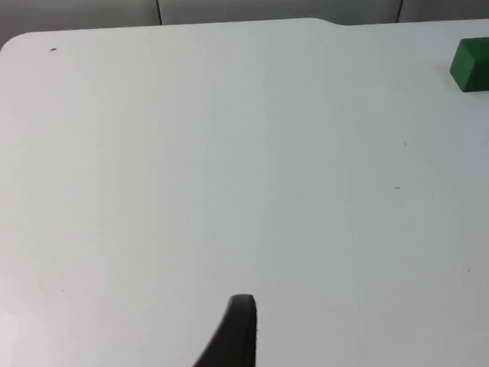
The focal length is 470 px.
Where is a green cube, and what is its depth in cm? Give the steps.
Location: (469, 69)
Edge pixels: (469, 39), (469, 91)
Apparent size = 91 - 39 = 52 px
Real size ≈ 6.8 cm
Distance from the camera = focal length · real size / apparent size = 470 · 6.8 / 52 = 61.5 cm
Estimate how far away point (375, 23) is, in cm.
83.0
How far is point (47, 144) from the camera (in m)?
0.586
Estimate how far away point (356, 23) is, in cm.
83.0
